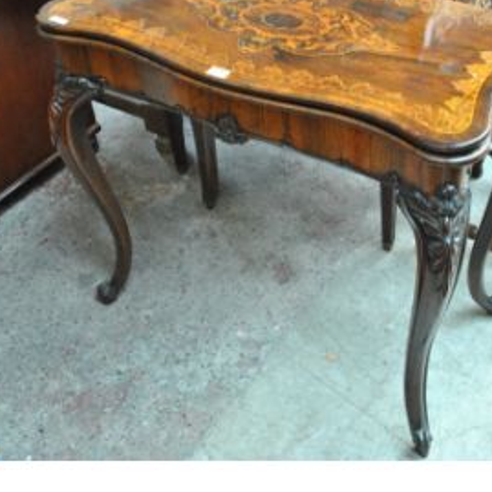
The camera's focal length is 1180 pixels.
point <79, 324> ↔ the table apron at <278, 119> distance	0.89 m
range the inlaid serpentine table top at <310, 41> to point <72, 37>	0.44 m
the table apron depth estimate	2.02 m
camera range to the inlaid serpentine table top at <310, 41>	2.09 m
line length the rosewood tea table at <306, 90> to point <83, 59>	0.50 m
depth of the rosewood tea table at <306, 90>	1.96 m
